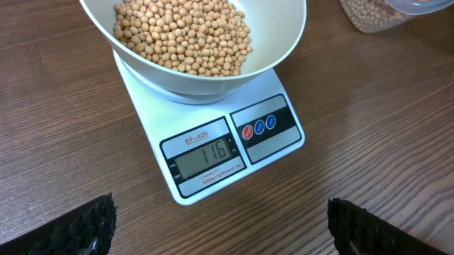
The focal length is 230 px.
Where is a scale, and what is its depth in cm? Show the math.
Location: (220, 134)
Opposite edges: (145, 130), (275, 74)
Apparent size = sqrt((275 - 145)^2 + (130 - 74)^2) = 142 px
Real size: about 14.9 cm
Distance from the camera = focal length * real size / apparent size = 230 * 14.9 / 142 = 24.1 cm
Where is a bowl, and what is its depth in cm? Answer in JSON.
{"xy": [274, 18], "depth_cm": 21.4}
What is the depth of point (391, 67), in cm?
34.1
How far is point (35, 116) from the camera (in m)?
0.205
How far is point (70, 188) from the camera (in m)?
0.196
